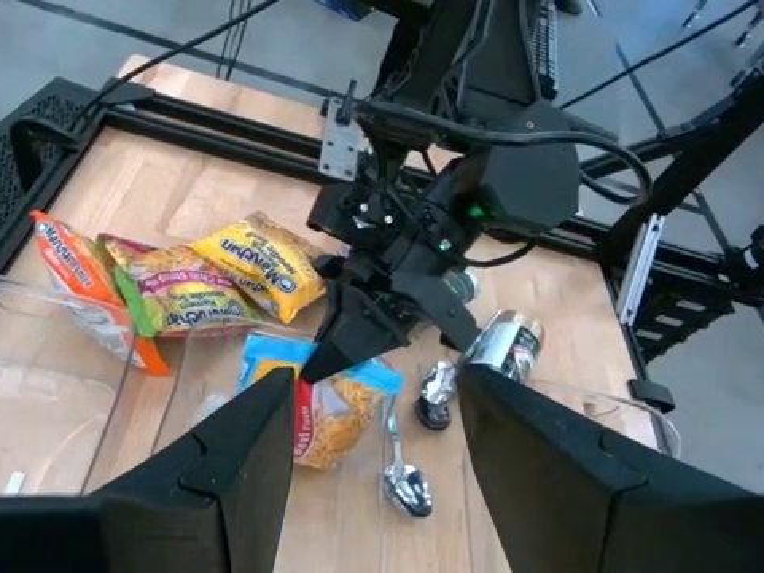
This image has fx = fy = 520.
<question>How far back from the lens is the packet near (x=253, y=249)? I need it in millimetres. No need to be exact.</question>
<answer>Somewhere near 517 millimetres.</answer>
<question>With the gripper opened to 300 millimetres, will the packet near (x=253, y=249) fit between the fingers?</question>
<answer>yes</answer>
